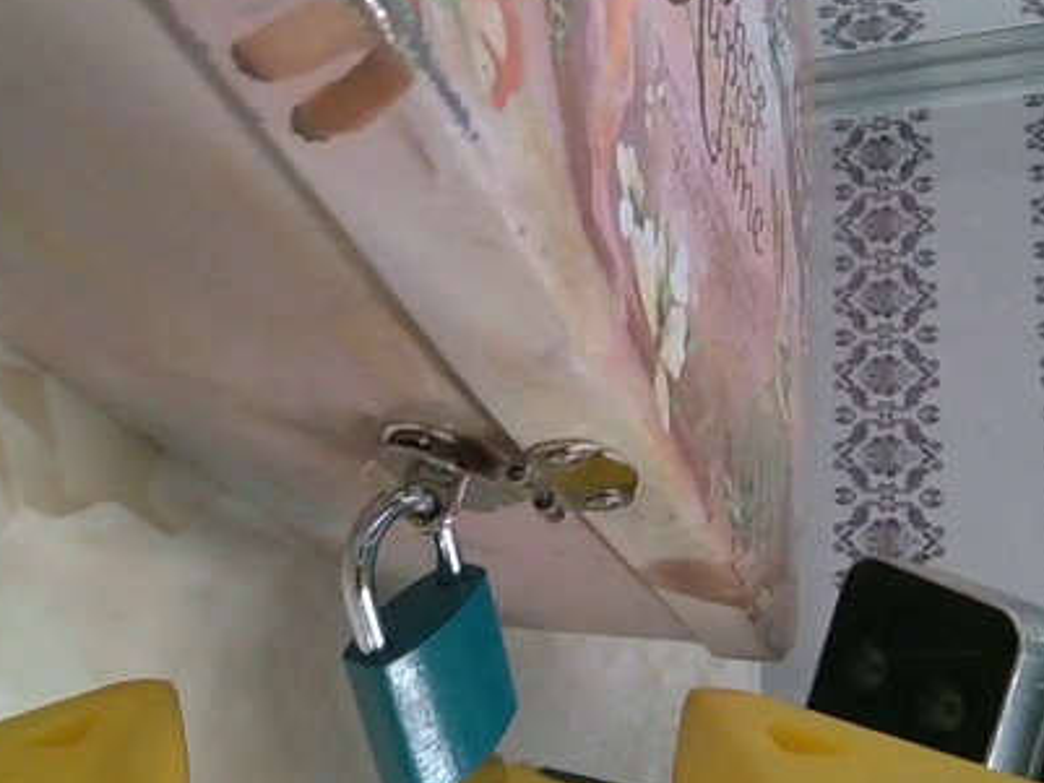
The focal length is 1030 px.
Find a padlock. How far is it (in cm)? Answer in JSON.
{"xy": [425, 656], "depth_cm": 13.2}
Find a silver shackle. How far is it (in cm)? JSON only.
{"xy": [420, 505], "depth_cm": 13.7}
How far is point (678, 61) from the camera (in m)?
0.149
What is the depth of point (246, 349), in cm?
12.5
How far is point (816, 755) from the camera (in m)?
0.077
